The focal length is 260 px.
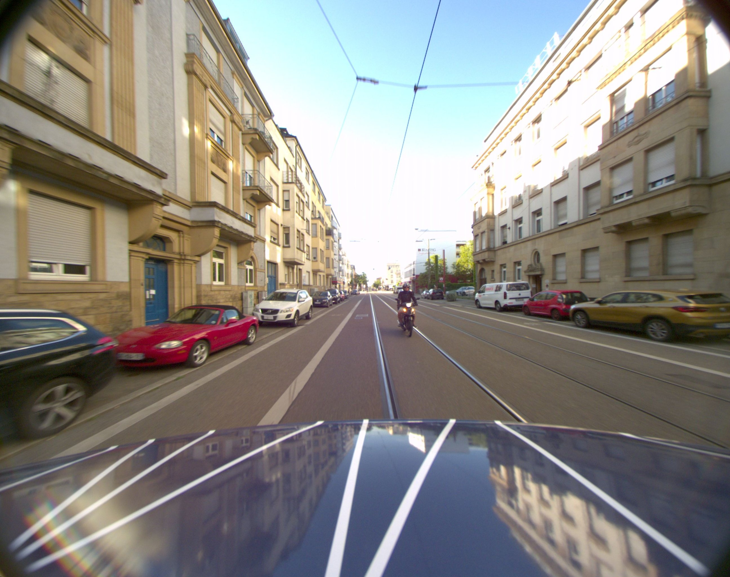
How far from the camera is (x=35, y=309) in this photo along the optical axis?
216 inches

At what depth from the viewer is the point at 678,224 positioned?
10.4m

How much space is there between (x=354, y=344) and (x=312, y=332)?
128 inches

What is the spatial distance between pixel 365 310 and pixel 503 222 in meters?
16.0

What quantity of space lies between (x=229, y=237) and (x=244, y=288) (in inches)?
147

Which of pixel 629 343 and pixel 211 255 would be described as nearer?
pixel 629 343

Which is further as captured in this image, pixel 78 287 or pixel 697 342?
pixel 697 342

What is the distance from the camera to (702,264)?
9.64m

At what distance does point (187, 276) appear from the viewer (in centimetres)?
1054

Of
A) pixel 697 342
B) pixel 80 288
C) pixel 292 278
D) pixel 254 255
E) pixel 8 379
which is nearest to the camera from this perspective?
pixel 8 379

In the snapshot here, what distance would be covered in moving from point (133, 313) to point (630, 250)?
20.9 meters

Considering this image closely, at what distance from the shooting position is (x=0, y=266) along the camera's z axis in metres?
5.03

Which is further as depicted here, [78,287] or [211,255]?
[211,255]

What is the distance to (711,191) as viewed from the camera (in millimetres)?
9339

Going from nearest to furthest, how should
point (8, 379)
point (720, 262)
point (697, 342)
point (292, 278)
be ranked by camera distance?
point (8, 379)
point (697, 342)
point (720, 262)
point (292, 278)

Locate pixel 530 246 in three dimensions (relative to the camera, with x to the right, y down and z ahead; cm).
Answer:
(1275, -349, 1993)

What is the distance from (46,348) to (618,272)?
19337mm

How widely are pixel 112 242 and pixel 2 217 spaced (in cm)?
214

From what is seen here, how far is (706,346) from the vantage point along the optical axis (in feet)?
23.7

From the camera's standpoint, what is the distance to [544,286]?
1835cm

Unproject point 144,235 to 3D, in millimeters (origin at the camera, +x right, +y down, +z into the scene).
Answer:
(-6587, -1655, 7621)

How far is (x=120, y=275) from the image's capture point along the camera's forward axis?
743cm

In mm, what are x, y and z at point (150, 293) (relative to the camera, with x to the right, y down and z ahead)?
(-7910, 98, 9396)
